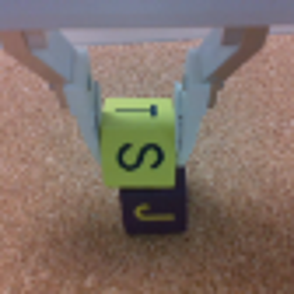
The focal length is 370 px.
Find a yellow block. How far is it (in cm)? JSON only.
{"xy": [145, 138], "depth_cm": 17.9}
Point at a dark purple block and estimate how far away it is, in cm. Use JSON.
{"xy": [148, 215], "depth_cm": 19.9}
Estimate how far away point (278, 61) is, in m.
0.336
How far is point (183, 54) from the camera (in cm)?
35.6
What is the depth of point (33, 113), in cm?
30.3
